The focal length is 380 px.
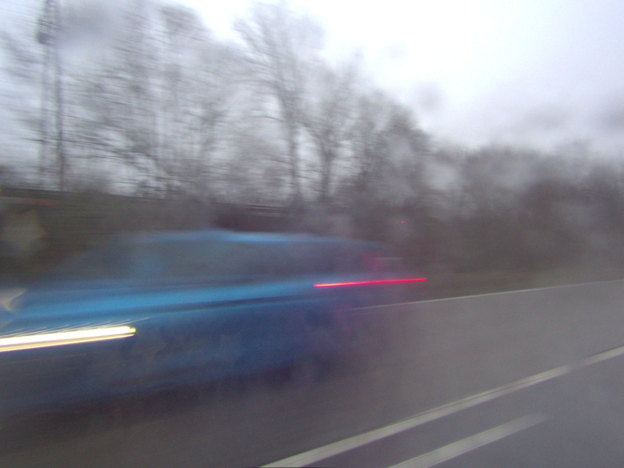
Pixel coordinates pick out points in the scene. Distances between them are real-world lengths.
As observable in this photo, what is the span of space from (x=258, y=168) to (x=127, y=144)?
645 cm

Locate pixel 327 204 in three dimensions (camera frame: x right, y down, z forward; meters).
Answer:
(0.72, -1.35, 18.11)

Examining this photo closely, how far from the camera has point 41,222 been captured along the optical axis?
32.1 ft

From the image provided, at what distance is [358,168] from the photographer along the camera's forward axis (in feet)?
69.6

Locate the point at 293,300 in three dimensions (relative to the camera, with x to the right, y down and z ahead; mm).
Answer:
(-188, 615, 3717)

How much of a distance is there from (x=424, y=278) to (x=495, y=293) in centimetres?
672

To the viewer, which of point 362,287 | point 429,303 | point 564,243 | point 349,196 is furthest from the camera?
point 564,243

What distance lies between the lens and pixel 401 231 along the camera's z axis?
17.9 m

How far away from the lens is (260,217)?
44.9ft

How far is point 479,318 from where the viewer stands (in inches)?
283

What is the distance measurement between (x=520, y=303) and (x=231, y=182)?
32.3 ft

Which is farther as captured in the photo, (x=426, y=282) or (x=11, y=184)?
(x=11, y=184)

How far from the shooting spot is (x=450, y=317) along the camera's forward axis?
723cm

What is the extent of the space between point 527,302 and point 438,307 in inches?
213

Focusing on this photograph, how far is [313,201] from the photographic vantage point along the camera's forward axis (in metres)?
18.7

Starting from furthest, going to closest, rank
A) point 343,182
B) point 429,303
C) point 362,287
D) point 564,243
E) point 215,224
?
point 564,243, point 343,182, point 215,224, point 429,303, point 362,287

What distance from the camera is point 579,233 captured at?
87.7 feet

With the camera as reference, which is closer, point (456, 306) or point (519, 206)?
point (456, 306)

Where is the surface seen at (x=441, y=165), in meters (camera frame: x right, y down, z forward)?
(13.34, -6.75, 40.52)

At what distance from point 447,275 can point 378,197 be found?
9888 mm

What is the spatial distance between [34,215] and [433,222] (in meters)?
17.3

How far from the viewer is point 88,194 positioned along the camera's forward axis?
39.9 feet

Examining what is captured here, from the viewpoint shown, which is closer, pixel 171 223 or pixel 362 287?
pixel 362 287
